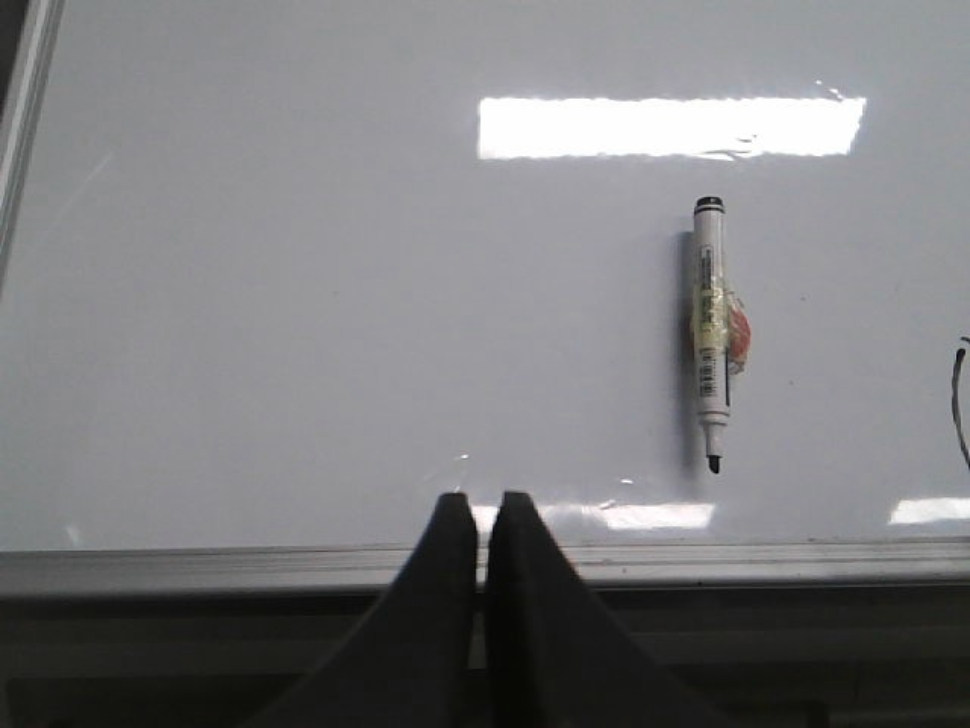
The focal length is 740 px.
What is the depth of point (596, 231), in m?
0.389
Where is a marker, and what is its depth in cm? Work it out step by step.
Pixel: (713, 332)
Edge pixels: (704, 197), (717, 471)
Size in the image = √((717 - 704)² + (471 - 197)²) = 274 px
Real size ≈ 13.6 cm
Depth = focal length · real size / size in the image = 740 · 13.6 / 274 = 36.7 cm
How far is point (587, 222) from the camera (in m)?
0.391
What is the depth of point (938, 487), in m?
0.361
